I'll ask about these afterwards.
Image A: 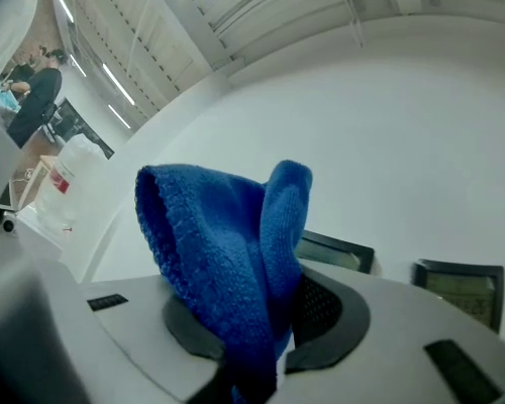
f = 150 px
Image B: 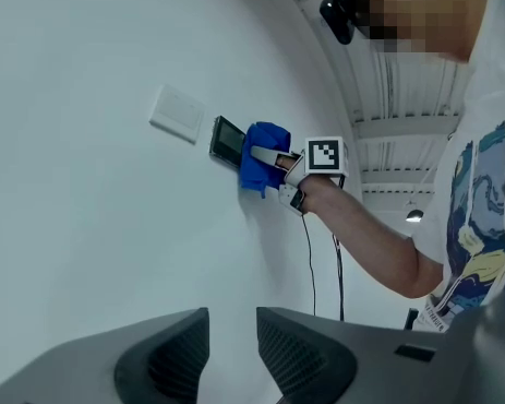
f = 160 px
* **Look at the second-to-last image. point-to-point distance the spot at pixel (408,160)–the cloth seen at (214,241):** 0.208 metres.
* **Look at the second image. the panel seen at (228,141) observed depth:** 0.341 metres.
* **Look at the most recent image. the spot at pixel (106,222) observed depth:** 0.169 metres.
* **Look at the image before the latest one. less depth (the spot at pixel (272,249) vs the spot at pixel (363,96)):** The spot at pixel (272,249).
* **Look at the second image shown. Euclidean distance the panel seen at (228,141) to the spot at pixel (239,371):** 0.600 metres.
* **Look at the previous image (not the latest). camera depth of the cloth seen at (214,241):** 0.064 metres.
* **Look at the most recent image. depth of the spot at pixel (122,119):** 0.195 metres.
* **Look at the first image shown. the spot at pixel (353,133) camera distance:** 0.180 metres.
